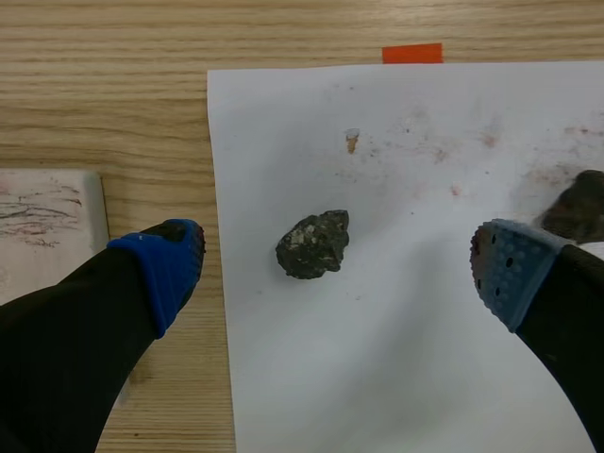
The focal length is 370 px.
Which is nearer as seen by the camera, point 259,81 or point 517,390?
point 259,81

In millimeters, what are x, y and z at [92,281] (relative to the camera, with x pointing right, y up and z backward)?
(-42, -10, -73)

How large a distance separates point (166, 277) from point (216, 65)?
0.255 ft

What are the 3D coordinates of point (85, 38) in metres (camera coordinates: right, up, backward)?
(-0.076, 0.068, -0.127)

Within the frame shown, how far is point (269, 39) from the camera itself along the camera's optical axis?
12.5cm

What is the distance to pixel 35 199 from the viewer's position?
130 mm

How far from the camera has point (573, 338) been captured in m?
0.08

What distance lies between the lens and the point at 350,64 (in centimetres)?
12.6

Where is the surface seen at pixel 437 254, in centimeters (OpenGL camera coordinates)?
(5.2, -0.8, -14.5)

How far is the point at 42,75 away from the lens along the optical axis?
0.430ft

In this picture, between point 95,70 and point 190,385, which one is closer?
point 95,70

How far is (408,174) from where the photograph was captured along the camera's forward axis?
0.446 feet

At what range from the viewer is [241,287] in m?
0.15

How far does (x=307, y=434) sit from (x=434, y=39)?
17.2cm

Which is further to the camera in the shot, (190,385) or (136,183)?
(190,385)

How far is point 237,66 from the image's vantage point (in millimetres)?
128

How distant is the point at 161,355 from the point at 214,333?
0.03 metres

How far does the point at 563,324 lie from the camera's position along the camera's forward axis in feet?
0.27

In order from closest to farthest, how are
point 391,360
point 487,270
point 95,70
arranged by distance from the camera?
point 487,270 < point 95,70 < point 391,360

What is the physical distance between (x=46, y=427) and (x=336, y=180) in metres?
0.11

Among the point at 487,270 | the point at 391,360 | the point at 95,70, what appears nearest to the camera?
the point at 487,270

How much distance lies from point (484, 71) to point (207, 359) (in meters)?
0.16

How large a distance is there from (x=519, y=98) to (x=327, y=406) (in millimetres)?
146
